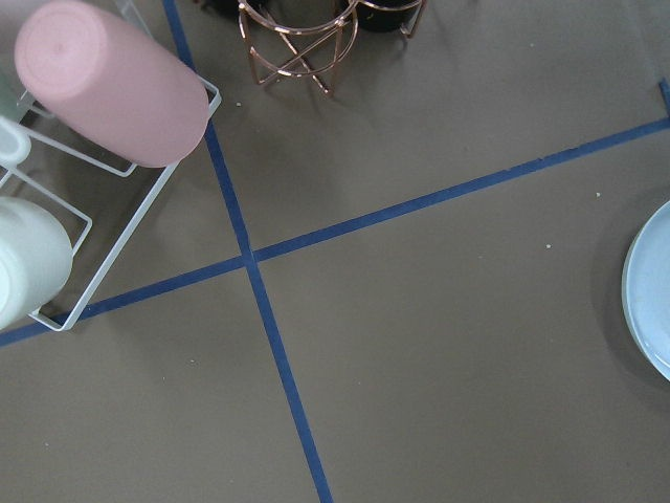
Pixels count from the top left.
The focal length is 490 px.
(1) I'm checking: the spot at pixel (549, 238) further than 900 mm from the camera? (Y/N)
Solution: N.
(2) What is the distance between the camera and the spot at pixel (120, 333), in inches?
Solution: It's 15.4 in away.
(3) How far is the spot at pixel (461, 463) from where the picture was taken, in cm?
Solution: Roughly 40.1 cm from the viewpoint.
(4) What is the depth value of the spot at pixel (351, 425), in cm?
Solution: Depth: 39.8 cm.
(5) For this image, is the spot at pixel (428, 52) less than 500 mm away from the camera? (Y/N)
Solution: Y.
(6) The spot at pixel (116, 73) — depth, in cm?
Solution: I'd say 25.8 cm.
